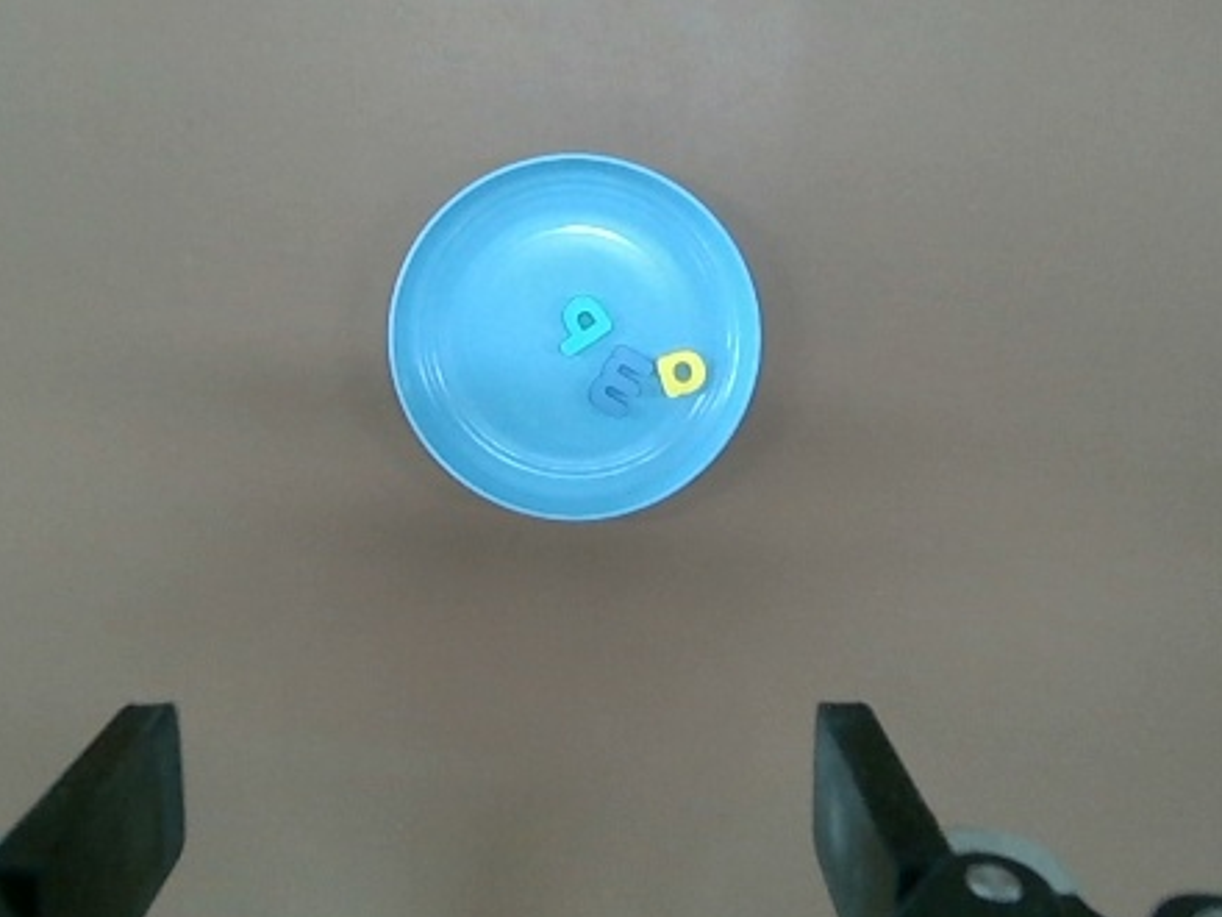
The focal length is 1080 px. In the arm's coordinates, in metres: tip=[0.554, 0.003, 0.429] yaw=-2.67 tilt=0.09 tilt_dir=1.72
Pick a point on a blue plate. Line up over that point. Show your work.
Blue plate: at (576, 301)
Where the gripper would land: (572, 299)
Gap right in the image ≈ 0.002 m
Gap up in the image ≈ -0.001 m
Image right, in the arm's axes = (cos(yaw), sin(yaw)) = (cos(-2.67), sin(-2.67)) = (-0.891, -0.454)
Image up, in the arm's axes = (-sin(yaw), cos(yaw)) = (0.454, -0.891)
Move = gap right * image right + gap up * image up = 0.002 * (-0.891, -0.454) + (-0.001) * (0.454, -0.891) = (-0.002, 0.000) m
Goal = tip + move = (0.554, 0.003) + (-0.002, 0.000) = (0.552, 0.003) m
Distance to move = sqrt((-0.002)^2 + 0.000^2) = 0.002 m
Lined up to begin with (within 0.02 m)? 0.002 < 0.02, so yes
